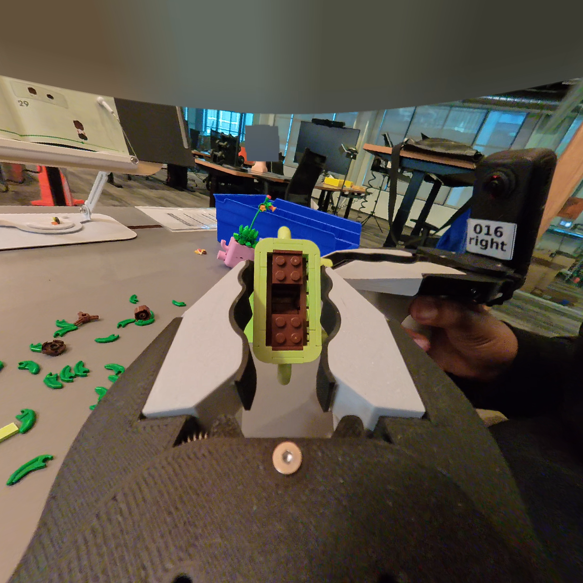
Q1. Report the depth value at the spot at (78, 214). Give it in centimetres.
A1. 51.6 centimetres, roughly.

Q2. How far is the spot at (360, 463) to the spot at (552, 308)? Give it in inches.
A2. Approximately 176.5 inches.

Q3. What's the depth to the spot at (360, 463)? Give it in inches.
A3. Close to 1.9 inches.

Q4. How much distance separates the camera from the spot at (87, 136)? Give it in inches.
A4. I'd estimate 14.5 inches.

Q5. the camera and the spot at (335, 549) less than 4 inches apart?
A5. Yes.

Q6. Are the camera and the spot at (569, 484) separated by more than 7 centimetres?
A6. Yes.

